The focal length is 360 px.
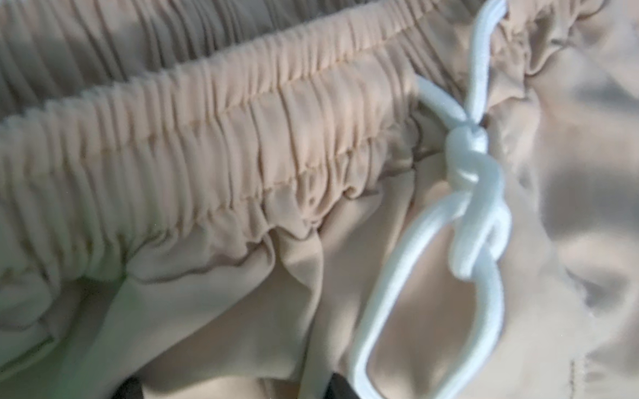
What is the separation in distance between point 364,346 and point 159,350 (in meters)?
0.054

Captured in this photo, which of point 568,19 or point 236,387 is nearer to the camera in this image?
point 236,387

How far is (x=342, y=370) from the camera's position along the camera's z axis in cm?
10.5

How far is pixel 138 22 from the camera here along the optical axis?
0.076 metres

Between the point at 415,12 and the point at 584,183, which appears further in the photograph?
the point at 584,183

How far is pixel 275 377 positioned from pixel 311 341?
0.043 ft

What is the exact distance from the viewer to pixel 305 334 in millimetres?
105

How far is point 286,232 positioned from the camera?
0.102 metres

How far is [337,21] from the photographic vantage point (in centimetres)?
9.5

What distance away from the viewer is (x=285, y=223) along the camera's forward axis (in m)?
0.100

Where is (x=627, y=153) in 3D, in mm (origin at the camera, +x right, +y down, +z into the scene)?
(102, -16, 155)

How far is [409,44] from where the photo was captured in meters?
0.107

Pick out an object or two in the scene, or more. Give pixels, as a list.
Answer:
- gathered waistband (175, 140)

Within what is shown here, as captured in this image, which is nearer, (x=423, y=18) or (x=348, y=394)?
(x=348, y=394)

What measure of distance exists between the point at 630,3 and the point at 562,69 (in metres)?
0.040

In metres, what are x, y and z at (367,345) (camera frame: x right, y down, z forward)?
(0.011, 0.036, 0.105)

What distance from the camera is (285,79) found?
9.1 centimetres
